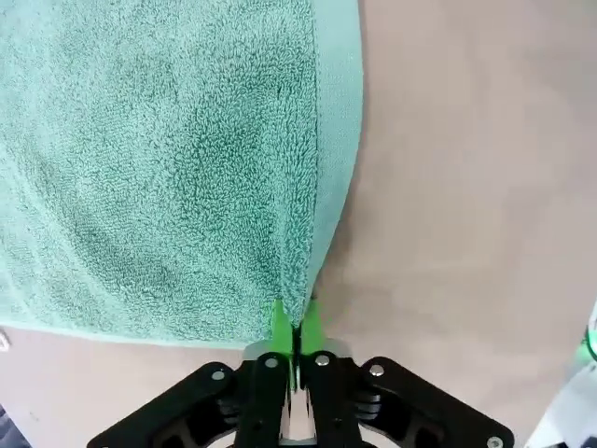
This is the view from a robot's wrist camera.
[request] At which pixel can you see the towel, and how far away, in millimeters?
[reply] 169,168, 139 mm
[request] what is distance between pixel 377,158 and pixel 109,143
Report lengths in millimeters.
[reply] That's roughly 120 mm.
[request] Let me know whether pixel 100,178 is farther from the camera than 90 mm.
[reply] Yes.
